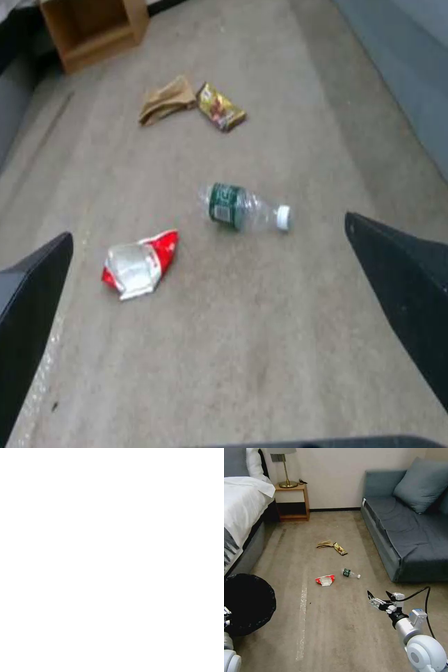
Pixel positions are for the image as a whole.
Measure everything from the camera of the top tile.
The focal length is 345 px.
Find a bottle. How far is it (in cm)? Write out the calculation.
Pixel: (243, 206)
Opposite edges: (200, 194), (290, 228)
Size in the image = √((290 − 200)² + (228 − 194)²) = 96 px
Real size ≈ 17.6 cm
Distance = focal length × real size ÷ size in the image = 345 × 17.6 ÷ 96 = 63.3 cm
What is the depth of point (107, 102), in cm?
132.6
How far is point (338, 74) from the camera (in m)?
0.890
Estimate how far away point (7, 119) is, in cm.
139.9
